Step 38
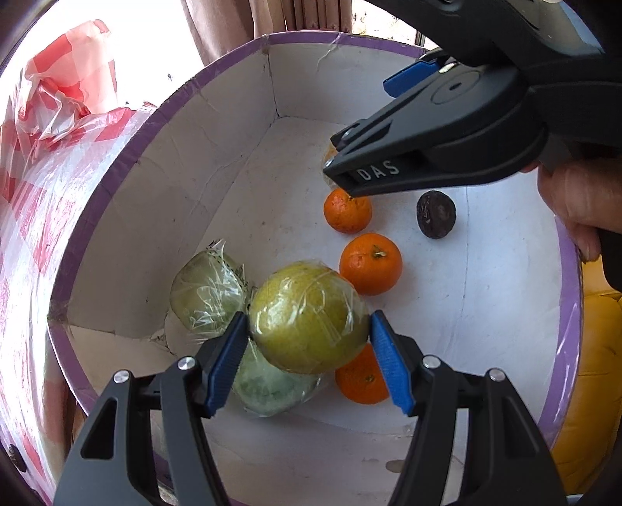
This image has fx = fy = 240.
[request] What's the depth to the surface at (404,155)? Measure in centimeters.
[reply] about 6.3 cm
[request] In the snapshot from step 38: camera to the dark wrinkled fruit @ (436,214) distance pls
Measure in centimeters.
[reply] about 17.2 cm
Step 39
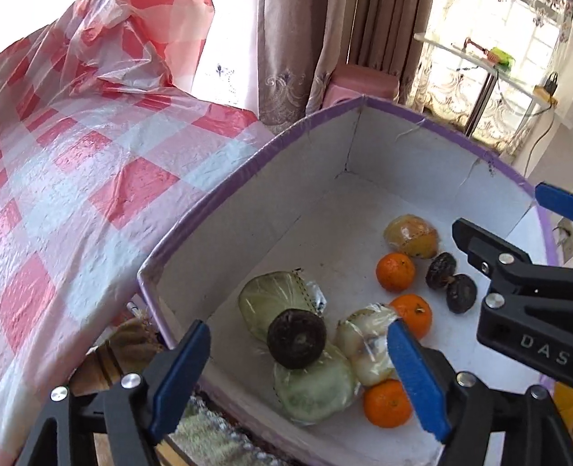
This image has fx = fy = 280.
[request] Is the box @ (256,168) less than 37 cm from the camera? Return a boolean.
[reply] true
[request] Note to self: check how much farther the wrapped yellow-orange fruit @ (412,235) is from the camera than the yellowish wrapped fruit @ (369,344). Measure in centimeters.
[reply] about 6.3 cm
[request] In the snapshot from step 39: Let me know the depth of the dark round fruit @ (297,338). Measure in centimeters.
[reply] about 17.1 cm
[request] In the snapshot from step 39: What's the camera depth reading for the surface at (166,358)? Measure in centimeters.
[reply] about 7.9 cm
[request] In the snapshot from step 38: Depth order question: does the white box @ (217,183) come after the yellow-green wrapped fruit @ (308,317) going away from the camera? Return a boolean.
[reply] true
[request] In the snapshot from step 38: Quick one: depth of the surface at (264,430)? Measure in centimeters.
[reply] about 11.4 cm
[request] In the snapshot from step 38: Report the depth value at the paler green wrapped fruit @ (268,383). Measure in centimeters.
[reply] about 12.4 cm
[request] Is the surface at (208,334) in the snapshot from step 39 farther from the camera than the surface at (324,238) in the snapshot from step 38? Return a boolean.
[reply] false
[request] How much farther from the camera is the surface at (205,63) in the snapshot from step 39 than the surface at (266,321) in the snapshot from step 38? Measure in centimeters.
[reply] 75.6 cm
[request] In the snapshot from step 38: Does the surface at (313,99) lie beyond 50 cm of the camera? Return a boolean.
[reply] false
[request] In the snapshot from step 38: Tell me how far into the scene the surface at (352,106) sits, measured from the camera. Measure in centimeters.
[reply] about 22.6 cm
